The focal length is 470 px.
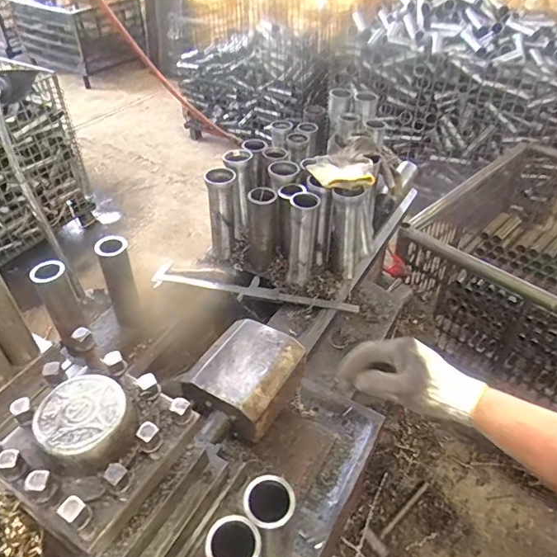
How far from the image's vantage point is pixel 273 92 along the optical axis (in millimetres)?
2597

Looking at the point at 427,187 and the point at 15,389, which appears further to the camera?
the point at 427,187

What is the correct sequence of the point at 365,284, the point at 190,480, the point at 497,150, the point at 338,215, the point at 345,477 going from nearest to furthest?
the point at 190,480 < the point at 345,477 < the point at 338,215 < the point at 365,284 < the point at 497,150

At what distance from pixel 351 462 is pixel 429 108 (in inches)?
69.57

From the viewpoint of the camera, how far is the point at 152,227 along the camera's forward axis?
7.373 ft

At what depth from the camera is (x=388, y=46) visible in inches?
79.98

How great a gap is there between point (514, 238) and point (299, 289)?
1.208 meters

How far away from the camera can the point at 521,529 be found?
1371 millimetres

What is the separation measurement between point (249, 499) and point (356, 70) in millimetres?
2179

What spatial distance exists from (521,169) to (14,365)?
1.814 metres

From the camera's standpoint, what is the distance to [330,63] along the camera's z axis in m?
2.366

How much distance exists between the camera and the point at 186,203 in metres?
2.818

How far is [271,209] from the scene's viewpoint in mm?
861

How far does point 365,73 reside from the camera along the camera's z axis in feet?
7.115

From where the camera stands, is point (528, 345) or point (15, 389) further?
point (528, 345)

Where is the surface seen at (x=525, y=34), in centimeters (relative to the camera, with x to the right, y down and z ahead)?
(110.2, -109.2, 211.9)

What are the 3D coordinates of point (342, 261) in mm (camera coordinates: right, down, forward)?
(120, -33, 894)

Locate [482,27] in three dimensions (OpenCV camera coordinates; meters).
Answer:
(0.921, -1.135, 2.137)

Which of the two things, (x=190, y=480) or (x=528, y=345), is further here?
(x=528, y=345)

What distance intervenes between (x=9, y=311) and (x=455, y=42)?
219.5cm

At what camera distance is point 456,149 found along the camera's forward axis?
2.072 m

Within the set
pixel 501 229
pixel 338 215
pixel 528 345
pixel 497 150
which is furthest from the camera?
pixel 497 150

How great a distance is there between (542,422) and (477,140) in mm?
1848
